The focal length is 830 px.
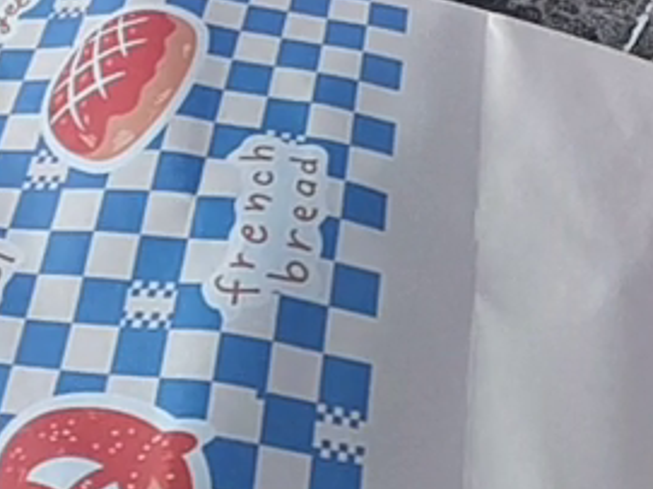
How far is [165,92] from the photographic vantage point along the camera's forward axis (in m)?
0.216

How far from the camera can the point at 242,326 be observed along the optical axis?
0.603 feet

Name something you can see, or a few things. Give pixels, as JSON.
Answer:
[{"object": "bag", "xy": [553, 362]}]

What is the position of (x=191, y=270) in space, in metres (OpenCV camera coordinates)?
(-0.031, 0.006, 0.189)

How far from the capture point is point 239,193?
201 millimetres

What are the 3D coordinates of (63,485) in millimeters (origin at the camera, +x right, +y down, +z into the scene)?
(-56, 48, 161)

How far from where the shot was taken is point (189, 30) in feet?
0.752

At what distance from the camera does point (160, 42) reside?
226mm

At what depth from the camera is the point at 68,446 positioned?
166 millimetres

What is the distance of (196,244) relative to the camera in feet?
0.634

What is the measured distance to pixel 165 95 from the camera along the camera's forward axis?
0.705 ft
